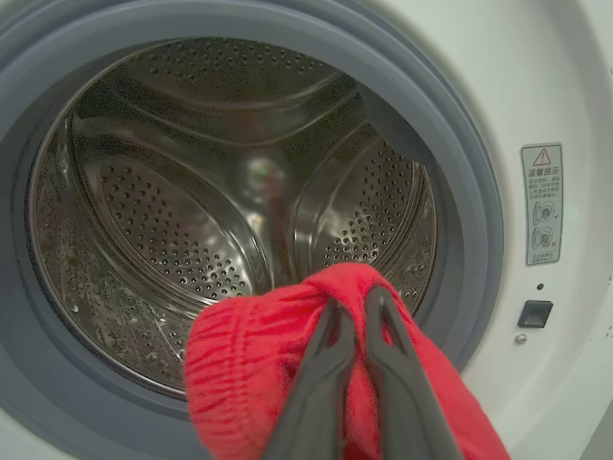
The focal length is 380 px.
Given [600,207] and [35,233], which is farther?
[35,233]

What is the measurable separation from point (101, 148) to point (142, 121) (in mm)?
68

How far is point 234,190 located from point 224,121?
95 millimetres

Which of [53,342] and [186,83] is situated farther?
[186,83]

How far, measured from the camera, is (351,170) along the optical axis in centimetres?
56.4

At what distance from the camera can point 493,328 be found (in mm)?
254

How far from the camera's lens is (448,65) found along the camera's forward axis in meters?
0.193

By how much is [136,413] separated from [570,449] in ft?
1.200

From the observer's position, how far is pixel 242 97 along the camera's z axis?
0.525 m

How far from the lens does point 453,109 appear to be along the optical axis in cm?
19.7

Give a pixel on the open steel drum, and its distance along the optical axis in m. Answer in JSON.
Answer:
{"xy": [174, 200], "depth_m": 0.583}

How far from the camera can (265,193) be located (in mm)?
577

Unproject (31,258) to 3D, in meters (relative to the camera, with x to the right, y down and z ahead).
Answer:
(-0.192, 0.021, 0.287)

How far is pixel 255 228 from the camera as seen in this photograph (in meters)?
0.594

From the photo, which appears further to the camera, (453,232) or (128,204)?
(128,204)

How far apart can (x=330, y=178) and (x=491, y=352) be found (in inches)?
14.29

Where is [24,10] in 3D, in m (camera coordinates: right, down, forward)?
(-0.118, -0.092, 0.177)

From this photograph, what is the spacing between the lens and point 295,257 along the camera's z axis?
1.997 ft
